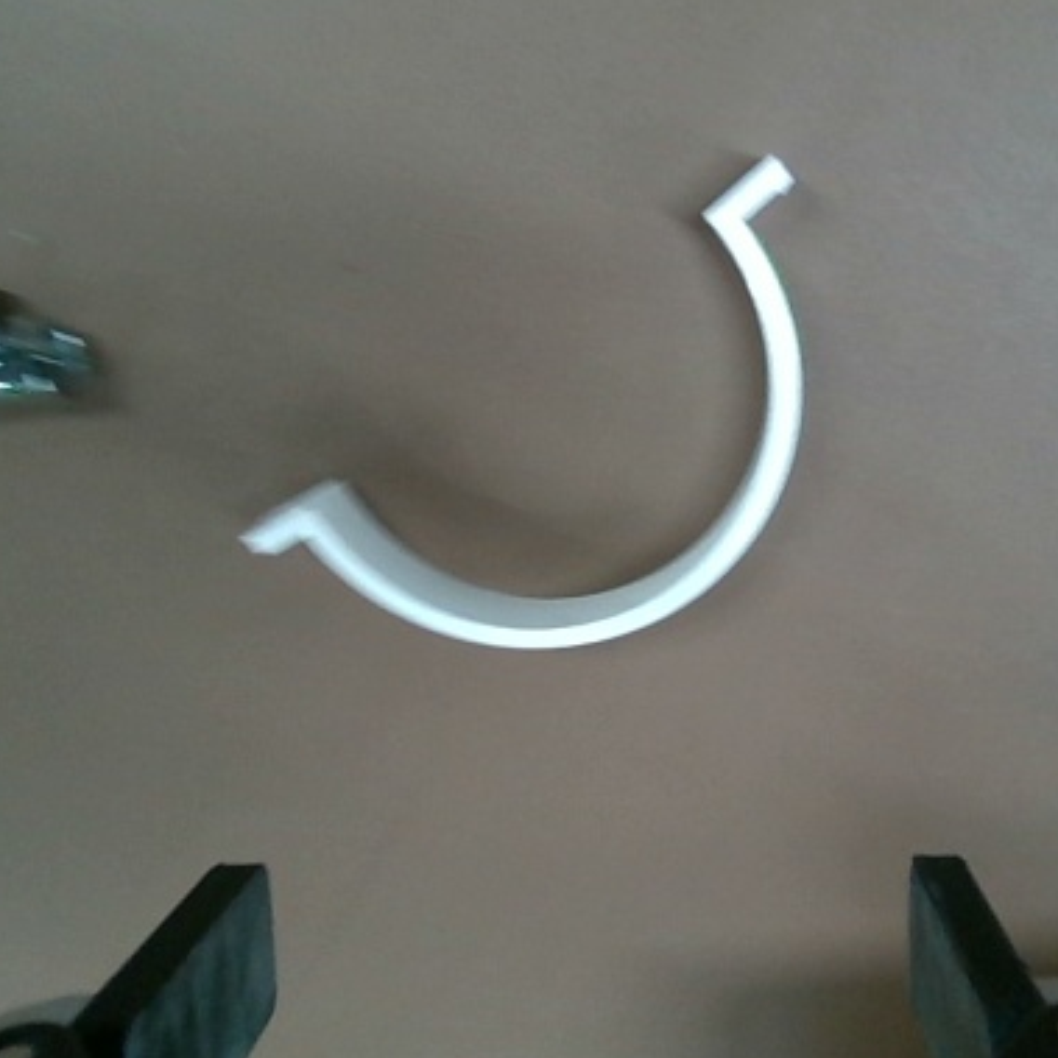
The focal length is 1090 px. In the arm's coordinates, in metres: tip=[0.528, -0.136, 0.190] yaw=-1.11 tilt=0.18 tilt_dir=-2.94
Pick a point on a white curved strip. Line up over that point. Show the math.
White curved strip: at (704, 559)
Spot straight below the gripper: (657, 521)
Error right in the picture ≈ 0.015 m
Error up in the picture ≈ -0.008 m
Picture right, in the arm's axes = (cos(yaw), sin(yaw)) = (cos(-1.11), sin(-1.11)) = (0.445, -0.896)
Picture up, in the arm's axes = (-sin(yaw), cos(yaw)) = (0.896, 0.445)
Move = error right × picture right + error up × picture up = 0.015 × (0.445, -0.896) + (-0.008) × (0.896, 0.445) = (0.000, -0.017) m
New position = tip + move = (0.528, -0.136) + (0.000, -0.017) = (0.528, -0.153) m
Length of the move = √(0.000² + (-0.017)²) = 0.017 m
Lined up already (within 0.02 m)? 0.017 < 0.02, so yes
